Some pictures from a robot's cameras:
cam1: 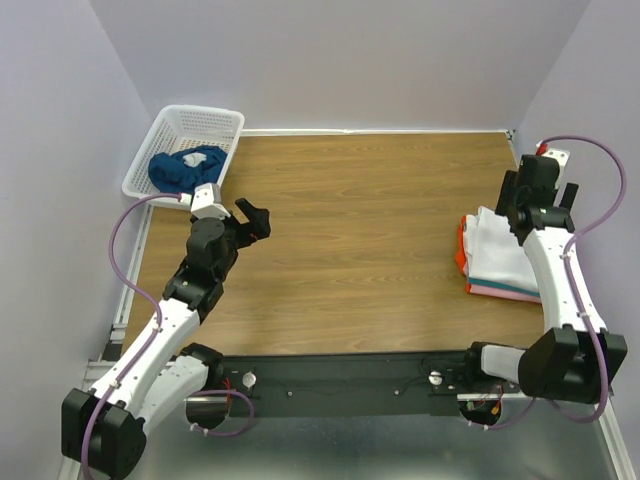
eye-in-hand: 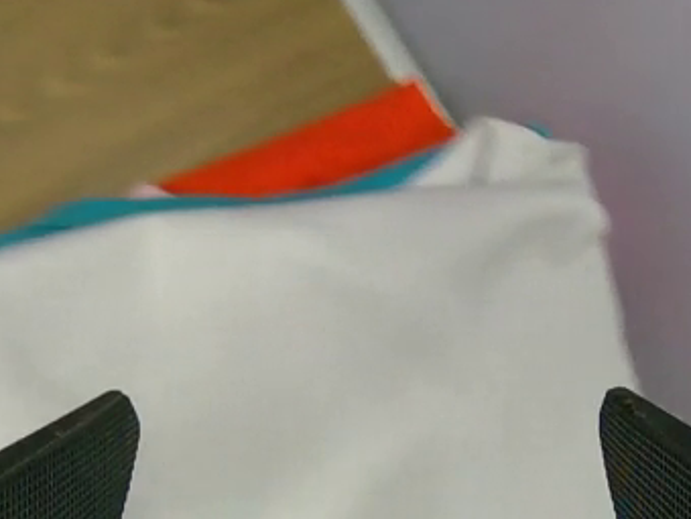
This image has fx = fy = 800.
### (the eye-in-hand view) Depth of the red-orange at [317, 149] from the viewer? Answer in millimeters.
340 mm.

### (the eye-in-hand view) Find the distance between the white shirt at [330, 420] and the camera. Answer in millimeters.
268 mm.

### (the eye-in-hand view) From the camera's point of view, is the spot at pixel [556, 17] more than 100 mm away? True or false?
True.

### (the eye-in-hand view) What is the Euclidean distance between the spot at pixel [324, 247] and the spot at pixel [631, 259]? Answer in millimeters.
141 mm.

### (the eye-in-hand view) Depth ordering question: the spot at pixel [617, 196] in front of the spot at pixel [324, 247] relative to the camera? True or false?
False.

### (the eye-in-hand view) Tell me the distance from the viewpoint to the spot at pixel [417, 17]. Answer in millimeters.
366 mm.

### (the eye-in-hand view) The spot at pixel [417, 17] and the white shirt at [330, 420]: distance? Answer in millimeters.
195 mm.

